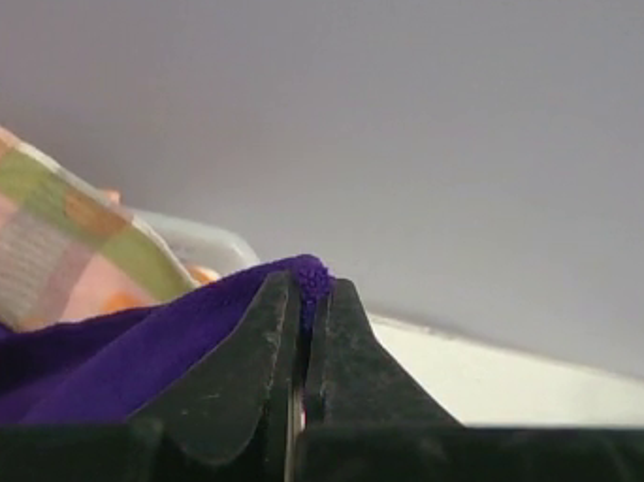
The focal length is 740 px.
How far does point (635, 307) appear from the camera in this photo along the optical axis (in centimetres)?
66.3

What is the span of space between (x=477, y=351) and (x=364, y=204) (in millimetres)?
273

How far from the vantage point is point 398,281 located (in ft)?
2.093

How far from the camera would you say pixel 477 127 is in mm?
453

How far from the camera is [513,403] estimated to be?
2.390 feet

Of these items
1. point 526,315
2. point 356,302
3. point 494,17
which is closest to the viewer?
point 356,302

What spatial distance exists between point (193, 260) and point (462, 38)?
0.254 metres

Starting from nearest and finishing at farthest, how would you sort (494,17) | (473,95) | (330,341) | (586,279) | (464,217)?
(330,341)
(494,17)
(473,95)
(464,217)
(586,279)

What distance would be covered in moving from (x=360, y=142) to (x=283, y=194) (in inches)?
3.26

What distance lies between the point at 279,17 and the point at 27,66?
0.508 feet

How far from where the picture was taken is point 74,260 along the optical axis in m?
0.502

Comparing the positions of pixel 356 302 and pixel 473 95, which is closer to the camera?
pixel 356 302

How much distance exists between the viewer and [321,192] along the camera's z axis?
0.523 m

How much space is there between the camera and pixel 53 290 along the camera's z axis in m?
0.493

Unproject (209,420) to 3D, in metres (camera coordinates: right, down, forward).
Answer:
(-0.011, 0.018, 0.077)

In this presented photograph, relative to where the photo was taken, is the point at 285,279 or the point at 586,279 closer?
the point at 285,279

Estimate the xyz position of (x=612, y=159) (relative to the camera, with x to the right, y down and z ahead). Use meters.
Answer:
(0.191, -0.054, 0.475)

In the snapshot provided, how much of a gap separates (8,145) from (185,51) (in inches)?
5.44

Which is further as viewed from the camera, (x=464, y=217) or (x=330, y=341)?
(x=464, y=217)

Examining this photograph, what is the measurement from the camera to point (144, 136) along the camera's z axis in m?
0.477

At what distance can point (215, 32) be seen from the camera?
1.294ft

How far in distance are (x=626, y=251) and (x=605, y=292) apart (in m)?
0.074

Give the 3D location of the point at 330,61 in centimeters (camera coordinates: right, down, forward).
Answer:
(0.5, -10.1, 40.9)
